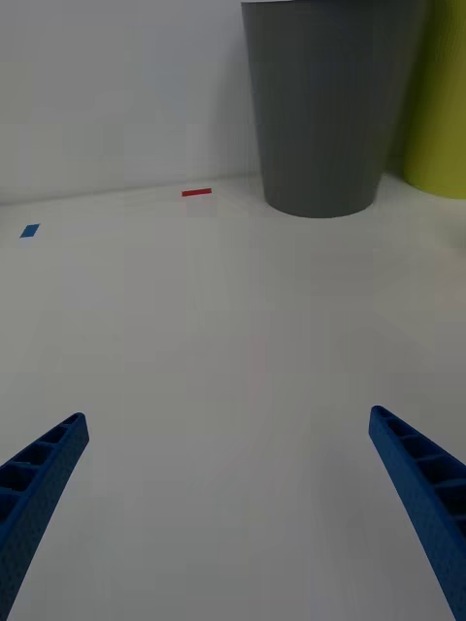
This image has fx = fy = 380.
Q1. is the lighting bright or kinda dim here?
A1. It's fairly dim, with the white surface looking greyish.

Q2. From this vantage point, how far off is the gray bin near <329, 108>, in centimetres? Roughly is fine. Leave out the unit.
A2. 40

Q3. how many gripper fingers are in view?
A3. Two

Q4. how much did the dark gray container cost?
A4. I can't tell what the gray container cost from a photo.

